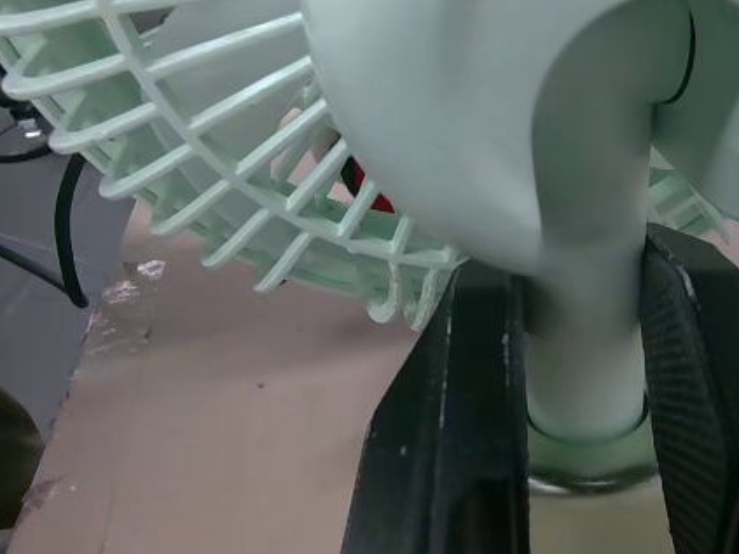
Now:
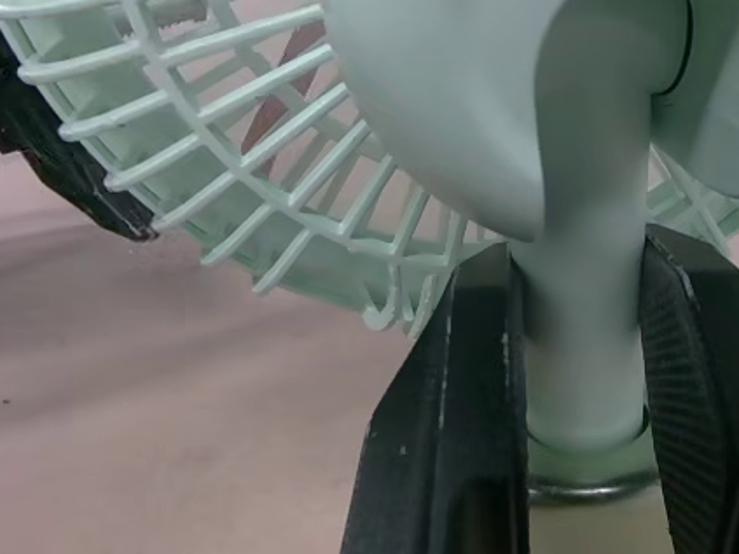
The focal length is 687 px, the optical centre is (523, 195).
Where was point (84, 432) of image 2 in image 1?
[336, 432]
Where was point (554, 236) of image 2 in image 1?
moved
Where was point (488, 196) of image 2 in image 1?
moved
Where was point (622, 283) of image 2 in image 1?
moved
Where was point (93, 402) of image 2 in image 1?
[339, 401]
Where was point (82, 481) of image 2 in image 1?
[344, 484]
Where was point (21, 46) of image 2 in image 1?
moved
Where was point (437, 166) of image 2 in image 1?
moved
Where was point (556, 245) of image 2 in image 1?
moved
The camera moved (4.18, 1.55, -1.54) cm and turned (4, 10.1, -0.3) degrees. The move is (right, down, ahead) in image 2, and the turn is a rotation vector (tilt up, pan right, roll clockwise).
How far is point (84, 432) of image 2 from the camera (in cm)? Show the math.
Same point in image 1: (336, 432)
Lens distortion: small
Corrected for the turn = (336, 432) rotated by (-4, -10.1, 0.3) degrees = (189, 504)
Disparity in x = 189 - 84 = 105 px
Pixels from centre = 189 - 523 = -334 px
Depth = (focal length * move right - pixels from centre * move ahead) / disparity = (687 * 4.18 - (-334) * (-1.54)) / 105 = (2871.66 - 514.36) / 105 = 2357.3 / 105 = 22.5 cm
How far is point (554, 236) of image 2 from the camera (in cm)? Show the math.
Same point in image 1: it moved, so can't triangulate
Estimated depth ~ 8.1 cm
